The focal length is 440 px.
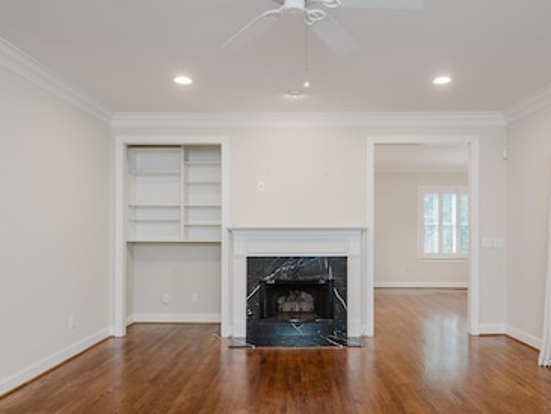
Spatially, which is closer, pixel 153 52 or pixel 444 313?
pixel 153 52

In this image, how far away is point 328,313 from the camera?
4980 mm

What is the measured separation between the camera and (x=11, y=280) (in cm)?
340

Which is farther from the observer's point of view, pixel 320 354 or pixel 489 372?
pixel 320 354

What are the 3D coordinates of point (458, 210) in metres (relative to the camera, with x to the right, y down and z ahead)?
(4.12, 0.12, 9.76)

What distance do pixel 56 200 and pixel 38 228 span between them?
40cm

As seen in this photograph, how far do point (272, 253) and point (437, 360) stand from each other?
82.1 inches

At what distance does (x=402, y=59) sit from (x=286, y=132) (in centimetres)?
194

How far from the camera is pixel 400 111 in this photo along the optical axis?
5111 millimetres

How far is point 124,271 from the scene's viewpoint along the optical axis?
526 cm

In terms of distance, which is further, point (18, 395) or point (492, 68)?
point (492, 68)

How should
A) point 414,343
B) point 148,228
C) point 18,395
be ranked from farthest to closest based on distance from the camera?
1. point 148,228
2. point 414,343
3. point 18,395

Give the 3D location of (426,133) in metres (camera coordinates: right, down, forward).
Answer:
(1.80, -0.85, 5.25)

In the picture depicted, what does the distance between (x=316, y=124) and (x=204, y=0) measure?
2704mm

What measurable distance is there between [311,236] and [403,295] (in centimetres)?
426

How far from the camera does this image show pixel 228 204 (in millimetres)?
5278

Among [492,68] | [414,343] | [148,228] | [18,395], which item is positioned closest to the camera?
[18,395]

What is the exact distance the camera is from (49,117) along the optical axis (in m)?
4.07

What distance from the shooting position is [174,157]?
19.3 ft

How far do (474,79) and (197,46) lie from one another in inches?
99.0

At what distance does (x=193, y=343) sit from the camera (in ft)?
15.5

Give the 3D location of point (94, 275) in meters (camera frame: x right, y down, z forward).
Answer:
(-2.01, 0.78, 4.81)

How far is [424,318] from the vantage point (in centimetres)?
618
